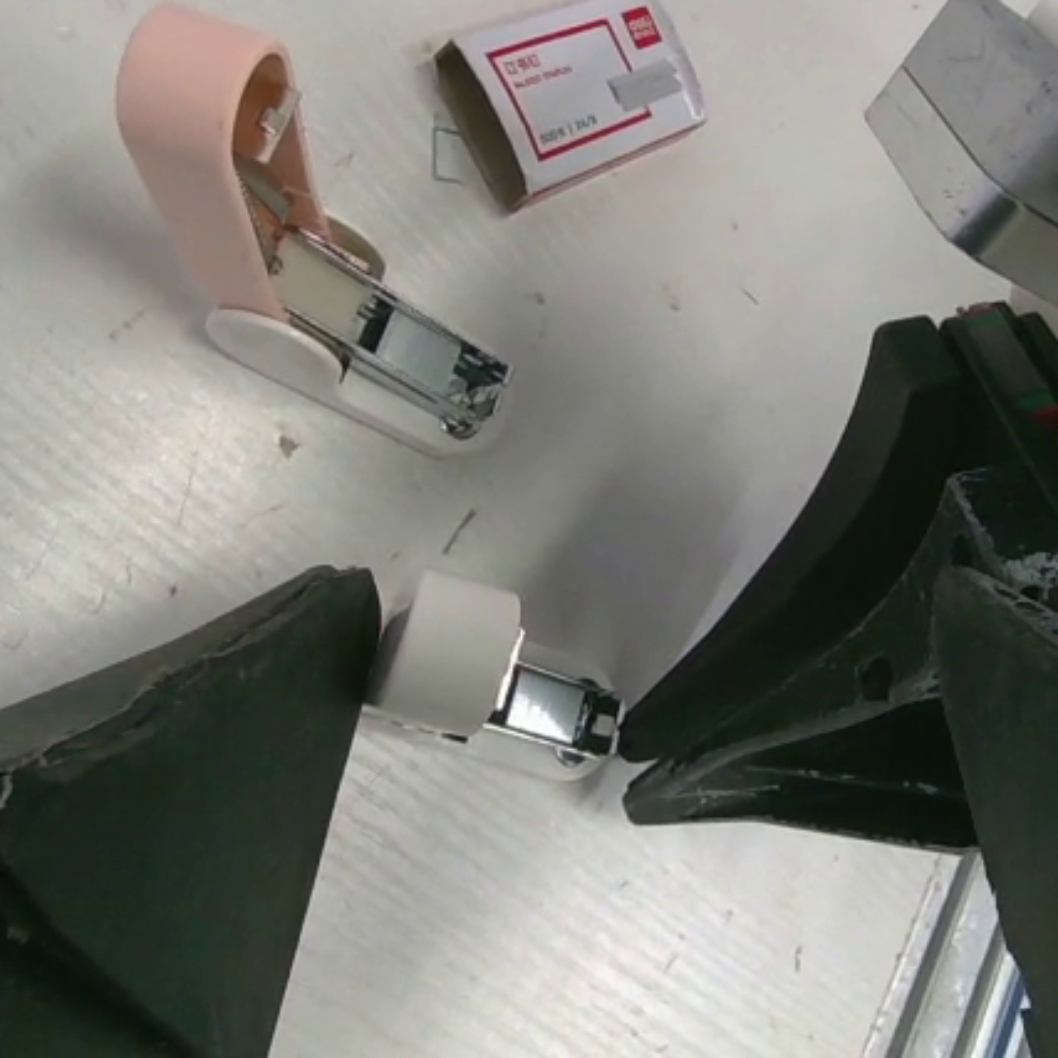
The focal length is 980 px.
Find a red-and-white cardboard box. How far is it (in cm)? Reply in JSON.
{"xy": [561, 92], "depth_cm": 23.1}
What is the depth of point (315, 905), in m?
0.189
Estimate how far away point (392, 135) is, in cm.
21.8
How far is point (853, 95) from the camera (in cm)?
32.6
